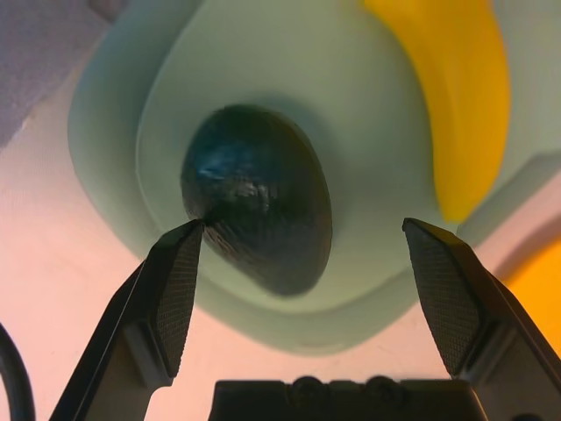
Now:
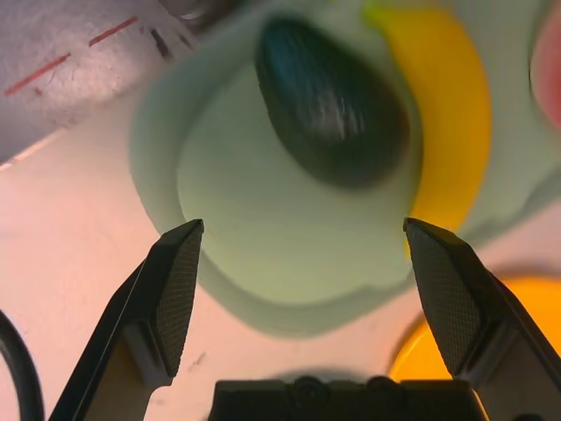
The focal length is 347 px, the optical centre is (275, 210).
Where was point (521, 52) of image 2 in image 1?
out of view
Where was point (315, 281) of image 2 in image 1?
[334, 278]
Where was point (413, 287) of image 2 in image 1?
hidden
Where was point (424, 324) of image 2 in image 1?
hidden
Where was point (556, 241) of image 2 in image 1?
out of view
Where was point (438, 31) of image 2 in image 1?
out of view
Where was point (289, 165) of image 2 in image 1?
hidden
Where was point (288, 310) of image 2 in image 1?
[311, 320]
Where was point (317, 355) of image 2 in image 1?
[360, 368]
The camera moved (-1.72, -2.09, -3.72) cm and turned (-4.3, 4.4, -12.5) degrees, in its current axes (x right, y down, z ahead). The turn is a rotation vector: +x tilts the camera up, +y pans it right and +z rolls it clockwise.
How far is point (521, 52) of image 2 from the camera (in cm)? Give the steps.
In image 1: out of view, so can't triangulate
Depth ≈ 20.1 cm
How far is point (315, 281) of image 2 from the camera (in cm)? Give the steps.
In image 1: (334, 278)
Lens distortion: small
Without the rotation = (334, 278) rotated by (4.3, -4.4, 12.5) degrees = (294, 259)
Disparity in y = 259 − 281 = -22 px
Pixels from centre = 259 − 210 = 49 px
Depth = (focal length × move down − pixels from centre × move ahead) ÷ disparity = (347 × (-2.09) − 49 × (-3.72)) ÷ (-22) = (-725.23 − (-182.28)) ÷ (-22) = -542.95 ÷ (-22) = 24.7 cm
